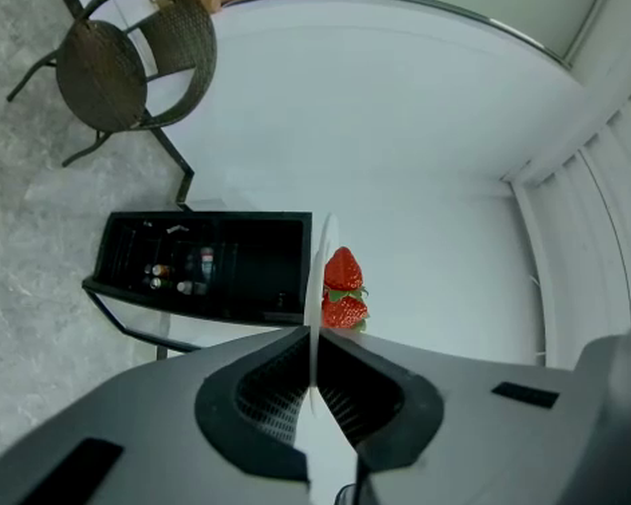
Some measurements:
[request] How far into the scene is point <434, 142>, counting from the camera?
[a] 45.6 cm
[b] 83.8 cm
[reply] b
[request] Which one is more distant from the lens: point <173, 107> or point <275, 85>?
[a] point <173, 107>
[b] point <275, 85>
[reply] b
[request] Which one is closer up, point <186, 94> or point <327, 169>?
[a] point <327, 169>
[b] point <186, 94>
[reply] b
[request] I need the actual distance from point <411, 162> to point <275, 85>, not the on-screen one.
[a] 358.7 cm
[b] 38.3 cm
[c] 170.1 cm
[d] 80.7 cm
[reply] d
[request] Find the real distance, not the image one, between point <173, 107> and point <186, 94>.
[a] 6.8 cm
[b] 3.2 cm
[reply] a
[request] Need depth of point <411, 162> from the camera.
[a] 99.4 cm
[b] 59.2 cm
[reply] a
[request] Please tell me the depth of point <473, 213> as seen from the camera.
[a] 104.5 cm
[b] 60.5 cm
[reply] a
